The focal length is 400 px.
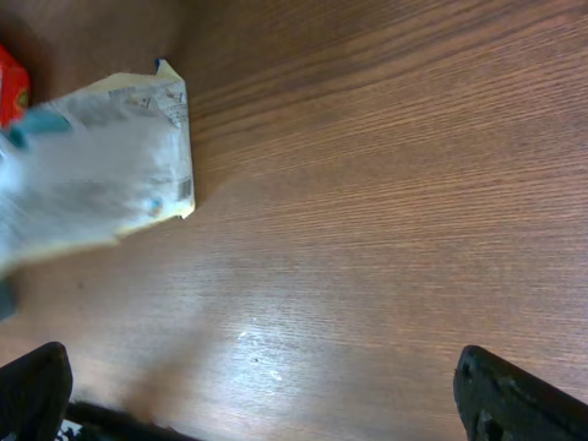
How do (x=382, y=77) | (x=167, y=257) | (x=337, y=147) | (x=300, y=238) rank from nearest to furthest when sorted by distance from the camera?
(x=382, y=77) → (x=337, y=147) → (x=300, y=238) → (x=167, y=257)

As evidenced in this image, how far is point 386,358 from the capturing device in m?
0.292

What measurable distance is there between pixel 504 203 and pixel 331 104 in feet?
0.387

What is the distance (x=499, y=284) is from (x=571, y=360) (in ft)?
0.178

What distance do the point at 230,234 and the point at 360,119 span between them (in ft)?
0.482

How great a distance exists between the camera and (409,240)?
261 mm

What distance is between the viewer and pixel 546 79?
205 millimetres

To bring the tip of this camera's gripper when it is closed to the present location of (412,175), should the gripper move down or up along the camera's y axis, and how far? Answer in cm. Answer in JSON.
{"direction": "up", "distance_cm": 6.2}

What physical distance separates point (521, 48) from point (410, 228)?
4.41 inches

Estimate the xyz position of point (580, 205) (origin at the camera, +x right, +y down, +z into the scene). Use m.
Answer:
(0.144, -0.008, 0.212)

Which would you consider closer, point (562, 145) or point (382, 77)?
point (562, 145)

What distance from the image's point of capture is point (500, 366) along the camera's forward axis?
83 millimetres

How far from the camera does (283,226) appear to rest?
0.307m

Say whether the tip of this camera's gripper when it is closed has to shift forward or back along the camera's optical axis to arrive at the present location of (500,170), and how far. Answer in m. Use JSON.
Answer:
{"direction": "forward", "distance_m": 0.131}

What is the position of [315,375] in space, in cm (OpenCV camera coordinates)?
(1.7, 12.8, 33.0)

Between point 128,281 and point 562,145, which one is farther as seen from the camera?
point 128,281

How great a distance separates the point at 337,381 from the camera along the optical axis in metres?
0.321

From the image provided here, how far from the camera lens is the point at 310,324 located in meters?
0.319

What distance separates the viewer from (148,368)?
45.7 cm

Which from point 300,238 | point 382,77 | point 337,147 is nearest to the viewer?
point 382,77

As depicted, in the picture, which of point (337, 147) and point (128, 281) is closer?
point (337, 147)

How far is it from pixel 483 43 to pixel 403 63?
1.61 inches

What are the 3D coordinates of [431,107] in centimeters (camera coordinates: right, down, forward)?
(7.8, -6.5, 23.4)

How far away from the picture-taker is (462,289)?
0.253 m

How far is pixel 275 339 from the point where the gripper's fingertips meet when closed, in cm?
25.7

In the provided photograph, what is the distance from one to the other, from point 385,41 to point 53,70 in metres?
0.358

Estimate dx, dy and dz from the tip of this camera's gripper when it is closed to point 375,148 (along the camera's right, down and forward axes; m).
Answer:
(0.059, -0.080, 0.161)
